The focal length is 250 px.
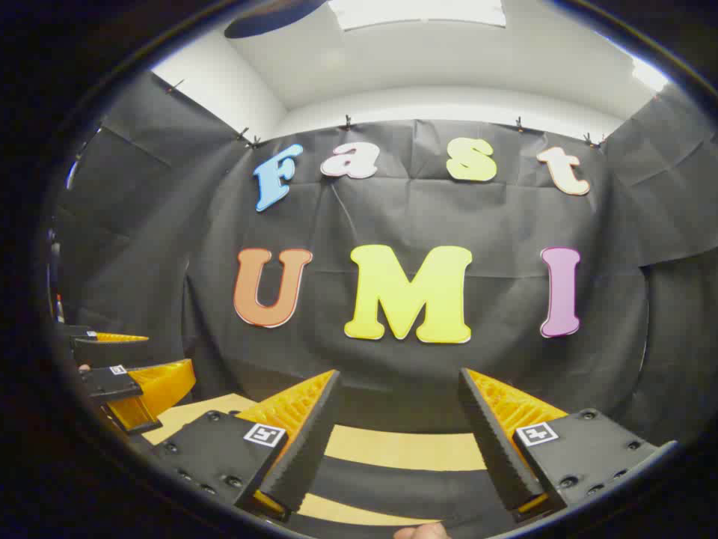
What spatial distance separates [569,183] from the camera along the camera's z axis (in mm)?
625

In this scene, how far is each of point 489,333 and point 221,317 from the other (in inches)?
33.52

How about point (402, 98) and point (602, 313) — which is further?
point (402, 98)

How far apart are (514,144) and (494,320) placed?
2.882 ft

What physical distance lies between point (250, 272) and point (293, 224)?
0.242m

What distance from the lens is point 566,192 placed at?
0.623 m

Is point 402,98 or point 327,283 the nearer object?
point 327,283

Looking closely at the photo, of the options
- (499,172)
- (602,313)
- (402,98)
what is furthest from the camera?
(402,98)

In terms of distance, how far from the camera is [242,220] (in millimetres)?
867

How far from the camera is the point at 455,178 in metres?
0.768

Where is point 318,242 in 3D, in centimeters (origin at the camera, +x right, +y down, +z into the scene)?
(-13.7, -10.1, 80.1)

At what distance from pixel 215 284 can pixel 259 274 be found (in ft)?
0.592

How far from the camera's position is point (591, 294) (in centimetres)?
51.2

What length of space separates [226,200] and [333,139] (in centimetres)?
55.6

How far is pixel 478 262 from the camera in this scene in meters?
0.646

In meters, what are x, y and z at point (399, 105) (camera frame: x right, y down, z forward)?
(0.287, -1.752, 1.753)

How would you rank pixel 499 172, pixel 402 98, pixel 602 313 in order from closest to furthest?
1. pixel 602 313
2. pixel 499 172
3. pixel 402 98

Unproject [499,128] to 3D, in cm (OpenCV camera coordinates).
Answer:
(61.9, -77.5, 80.6)

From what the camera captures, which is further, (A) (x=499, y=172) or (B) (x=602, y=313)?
(A) (x=499, y=172)

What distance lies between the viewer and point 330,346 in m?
0.672

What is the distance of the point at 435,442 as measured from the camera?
0.503 meters

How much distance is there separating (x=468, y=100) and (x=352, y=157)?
169.3 centimetres

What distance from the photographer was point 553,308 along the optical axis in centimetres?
53.7
